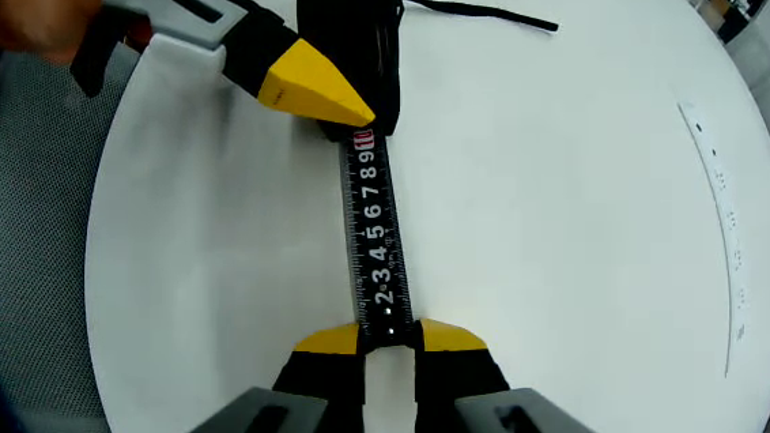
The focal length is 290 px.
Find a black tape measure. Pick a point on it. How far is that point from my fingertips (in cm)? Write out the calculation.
Where the fingertips would meet: at (400, 318), depth ≈ 12.5 cm
Black tape measure: at (378, 273), depth ≈ 12.2 cm
Forward = object depth - fingertip depth = 12.2 - 12.5 = -0.3 cm
Right of the fingertips ≈ -1.0 cm
Down from the fingertips ≈ -2.4 cm
Total distance = √(forward² + right² + down²) = √((-0.3)² + (-1.0)² + (-2.4)²) = 2.6 cm
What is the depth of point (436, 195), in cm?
14.8
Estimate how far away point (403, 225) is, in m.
0.143
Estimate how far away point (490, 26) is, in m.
0.197
